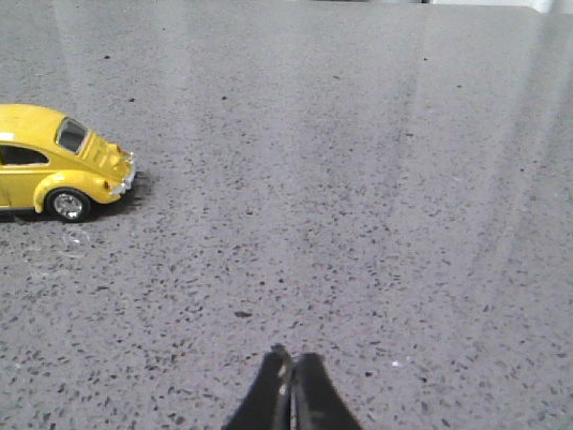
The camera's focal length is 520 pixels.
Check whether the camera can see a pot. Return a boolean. False
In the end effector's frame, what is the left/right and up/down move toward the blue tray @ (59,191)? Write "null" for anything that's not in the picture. null
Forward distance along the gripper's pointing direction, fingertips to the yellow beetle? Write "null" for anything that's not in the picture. 4.9 inches
